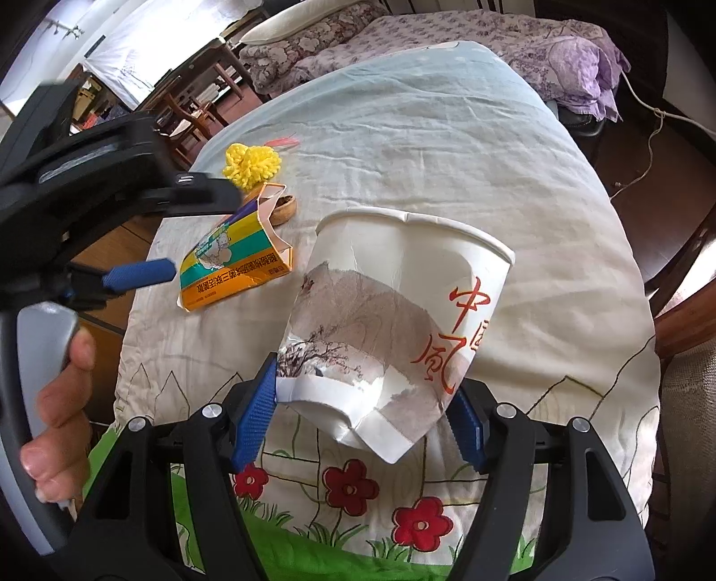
**How far back from the lens is the crumpled paper cup at (398, 322), in mm? A rough figure will do. Tell me briefly.**
I'd say 91 millimeters.

**What's the distance to the surface at (161, 416) from the camera position, in mm? A rough figure will do. Tell me briefly.**
Approximately 171 millimeters.

**How much more depth does the surface at (178, 242) have than the surface at (489, 358), in mm? A rough figure will do. Tell me briefly.**
157 millimeters farther.

**How far does the surface at (385, 432) lie from the point of view of this shot, in mm? A rough figure will do. Tell me briefly.**
It's 81 millimeters away.

**Is it the case that the surface at (419, 192) is closer to the camera than the surface at (385, 414)?**
No.

**Give me the range from the camera to the surface at (295, 501). Use mm. A rough figure will do. Tell me briefly.**
Roughly 110 millimeters.

